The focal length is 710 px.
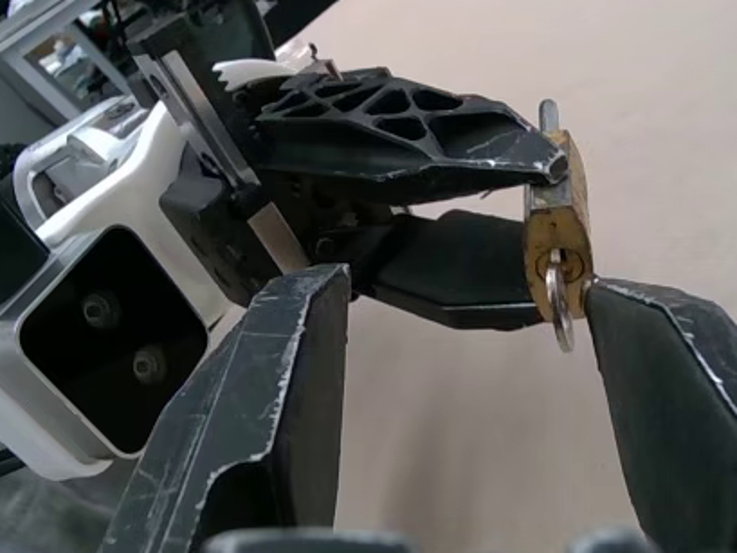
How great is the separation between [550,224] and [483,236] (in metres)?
0.04

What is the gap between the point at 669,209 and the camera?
0.851 ft

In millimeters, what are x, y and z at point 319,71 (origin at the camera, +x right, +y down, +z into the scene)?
(-12, -52, 179)

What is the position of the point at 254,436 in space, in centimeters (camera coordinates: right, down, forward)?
(-1.0, 1.4, 6.4)

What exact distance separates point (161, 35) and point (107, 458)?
0.09 m

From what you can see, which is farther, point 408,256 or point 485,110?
point 408,256

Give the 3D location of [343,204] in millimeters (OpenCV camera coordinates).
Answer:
(-6, -17, 167)

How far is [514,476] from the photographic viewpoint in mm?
221

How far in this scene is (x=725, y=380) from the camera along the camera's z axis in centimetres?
6.8

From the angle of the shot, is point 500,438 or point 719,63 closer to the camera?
point 500,438

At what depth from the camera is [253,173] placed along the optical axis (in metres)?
0.15

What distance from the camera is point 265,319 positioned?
7.9 cm

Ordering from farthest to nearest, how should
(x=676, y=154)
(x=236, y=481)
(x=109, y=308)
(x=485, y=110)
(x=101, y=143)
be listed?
(x=676, y=154), (x=101, y=143), (x=109, y=308), (x=485, y=110), (x=236, y=481)

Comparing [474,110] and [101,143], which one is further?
[101,143]

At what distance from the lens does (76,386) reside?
0.14 metres

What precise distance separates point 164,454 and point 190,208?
9.4cm

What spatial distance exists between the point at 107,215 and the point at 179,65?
0.04 meters

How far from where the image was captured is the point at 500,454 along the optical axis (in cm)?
22.9

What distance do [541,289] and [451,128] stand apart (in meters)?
0.03

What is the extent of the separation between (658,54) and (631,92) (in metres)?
0.03

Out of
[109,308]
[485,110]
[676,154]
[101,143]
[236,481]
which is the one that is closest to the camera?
[236,481]

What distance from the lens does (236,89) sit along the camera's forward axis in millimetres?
173

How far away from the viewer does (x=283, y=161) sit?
5.89 inches
